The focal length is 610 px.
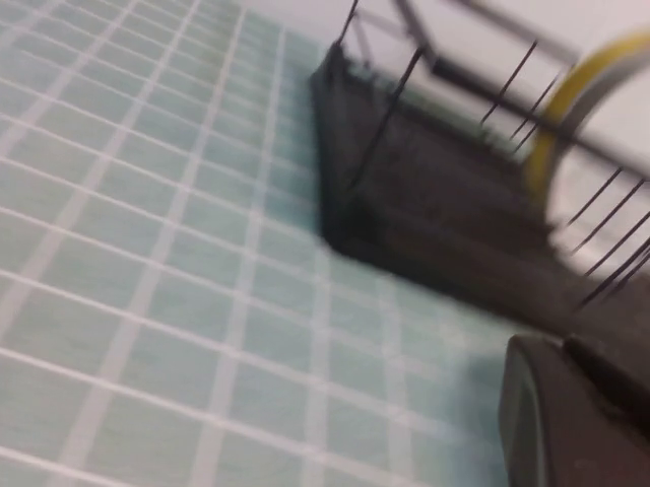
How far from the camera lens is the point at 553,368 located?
9.8 cm

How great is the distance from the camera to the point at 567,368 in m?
0.10

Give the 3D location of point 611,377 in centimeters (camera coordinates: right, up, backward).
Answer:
(4.6, -2.0, -9.8)

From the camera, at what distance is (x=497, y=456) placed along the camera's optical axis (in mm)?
333

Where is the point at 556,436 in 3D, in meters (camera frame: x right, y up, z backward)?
(0.030, -0.024, -0.080)

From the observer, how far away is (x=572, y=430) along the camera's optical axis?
0.264ft

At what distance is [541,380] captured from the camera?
9.5 cm

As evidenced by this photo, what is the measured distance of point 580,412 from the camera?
85mm

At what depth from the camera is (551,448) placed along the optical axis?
77 mm

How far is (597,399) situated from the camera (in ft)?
0.30

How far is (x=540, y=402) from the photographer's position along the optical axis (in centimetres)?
9.1
